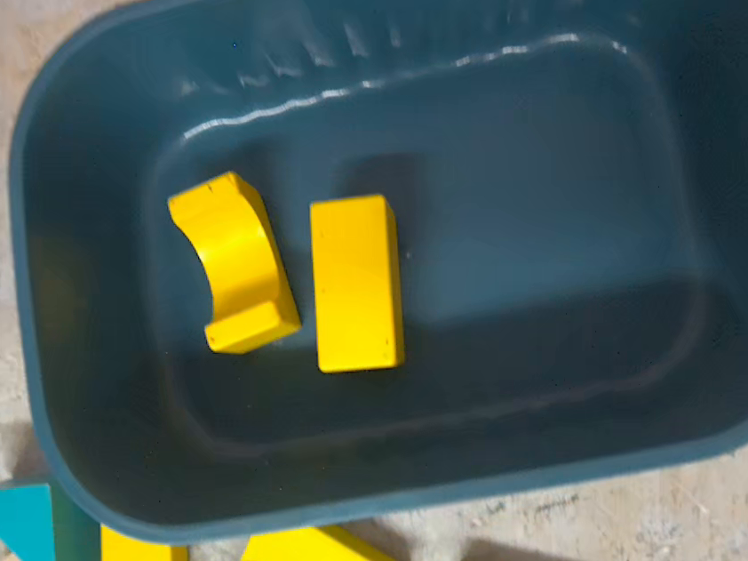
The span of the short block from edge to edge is 3.1 centimeters.
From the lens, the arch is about 23.3 centimeters away.
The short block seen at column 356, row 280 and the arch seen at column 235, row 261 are 5.2 centimeters apart.
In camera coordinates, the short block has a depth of 21.6 centimeters.
